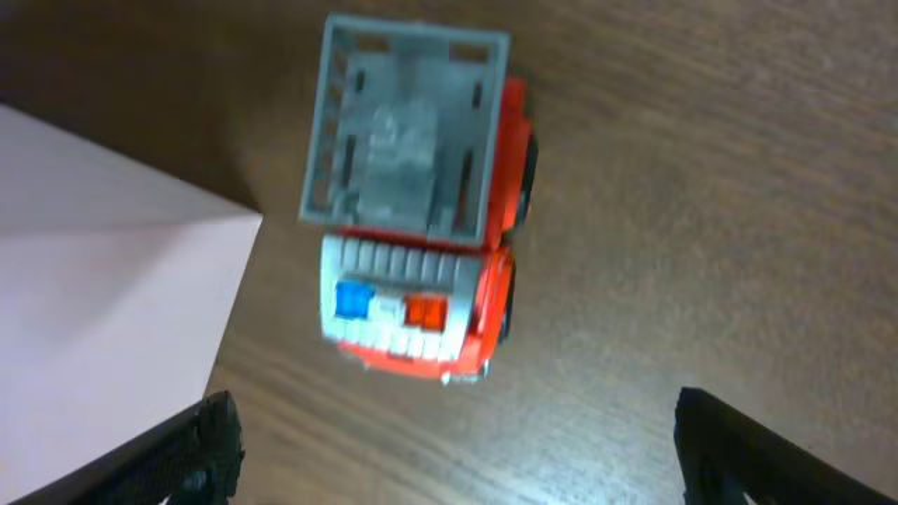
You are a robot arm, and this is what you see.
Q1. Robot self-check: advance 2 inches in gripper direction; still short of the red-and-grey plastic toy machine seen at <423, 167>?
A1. No.

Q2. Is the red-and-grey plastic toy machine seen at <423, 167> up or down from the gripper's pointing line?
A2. Up.

